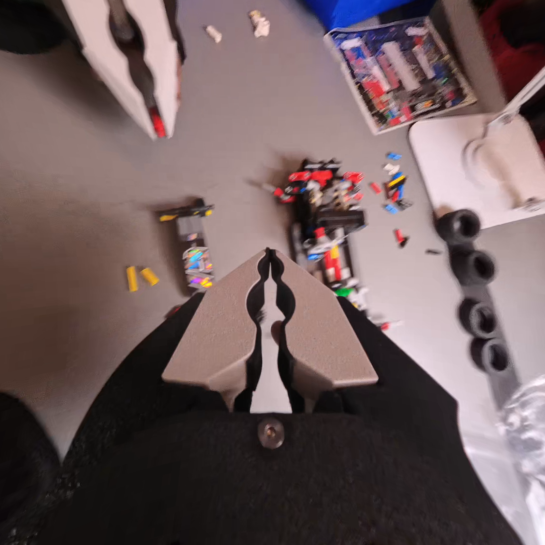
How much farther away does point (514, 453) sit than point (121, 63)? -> 0.091 m
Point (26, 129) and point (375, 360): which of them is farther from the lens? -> Point (26, 129)
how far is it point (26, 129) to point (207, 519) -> 0.352 m
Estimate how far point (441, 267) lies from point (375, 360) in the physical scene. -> 0.289 m
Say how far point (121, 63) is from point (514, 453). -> 0.533 m
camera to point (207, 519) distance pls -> 0.039 m
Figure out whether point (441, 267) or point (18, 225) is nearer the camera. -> Point (18, 225)
